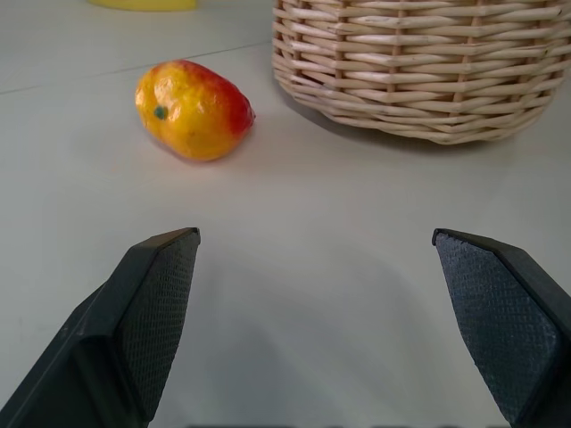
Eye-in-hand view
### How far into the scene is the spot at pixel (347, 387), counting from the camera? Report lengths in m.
The camera is 0.115 metres from the spot at pixel (347, 387).

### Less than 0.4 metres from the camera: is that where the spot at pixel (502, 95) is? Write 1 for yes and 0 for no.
1

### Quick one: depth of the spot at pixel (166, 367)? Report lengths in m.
The spot at pixel (166, 367) sits about 0.078 metres away.

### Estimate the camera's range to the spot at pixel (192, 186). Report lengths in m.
Maybe 0.187 metres.

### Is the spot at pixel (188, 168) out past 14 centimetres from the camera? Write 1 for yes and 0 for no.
1

